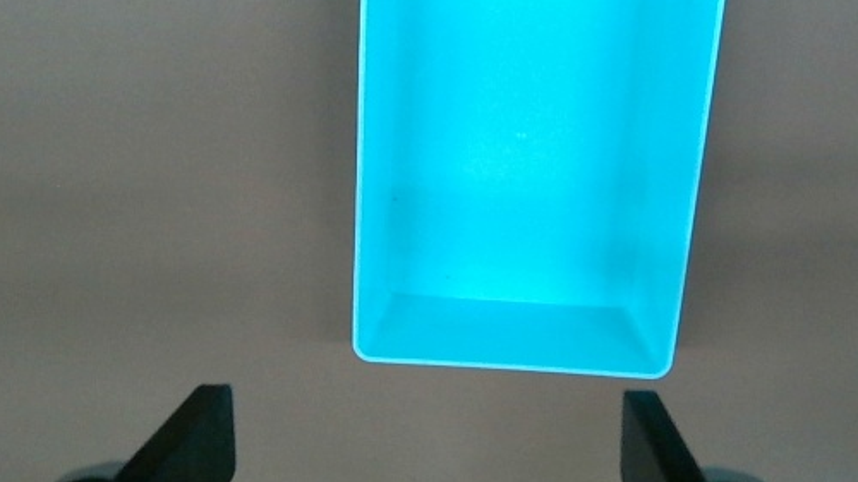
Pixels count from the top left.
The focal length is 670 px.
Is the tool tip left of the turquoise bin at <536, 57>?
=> Yep.
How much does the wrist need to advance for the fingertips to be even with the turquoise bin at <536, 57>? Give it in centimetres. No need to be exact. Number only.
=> 38
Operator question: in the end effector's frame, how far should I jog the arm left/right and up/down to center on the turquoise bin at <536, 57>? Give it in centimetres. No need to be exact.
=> right 6, then up 10
